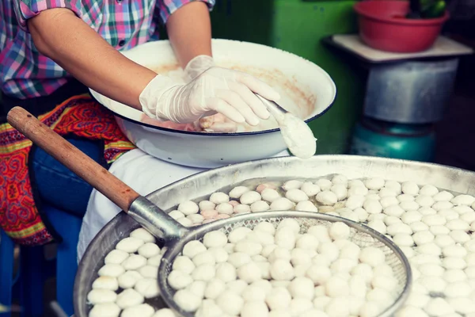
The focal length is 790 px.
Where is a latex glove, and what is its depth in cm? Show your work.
Pixel: (208, 97)
Endpoints: (140, 100), (278, 95)
Apparent size = sqrt((278 - 140)^2 + (100 - 95)^2) = 138 px
True size: about 20.2 cm
Distance = focal length * true size / apparent size = 790 * 20.2 / 138 = 115.6 cm
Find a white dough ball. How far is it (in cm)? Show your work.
Pixel: (101, 296)
Endpoints: (87, 296), (116, 295)
Apparent size = sqrt((116 - 87)^2 + (296 - 295)^2) = 29 px
True size: about 3.6 cm
Distance = focal length * true size / apparent size = 790 * 3.6 / 29 = 98.1 cm
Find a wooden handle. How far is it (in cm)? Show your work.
Pixel: (72, 158)
Endpoints: (9, 112), (131, 202)
Apparent size = sqrt((131 - 9)^2 + (202 - 112)^2) = 152 px
True size: about 20.7 cm
Distance = focal length * true size / apparent size = 790 * 20.7 / 152 = 107.6 cm
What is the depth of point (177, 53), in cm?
149.3
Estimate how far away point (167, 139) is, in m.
1.18
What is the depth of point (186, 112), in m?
1.18
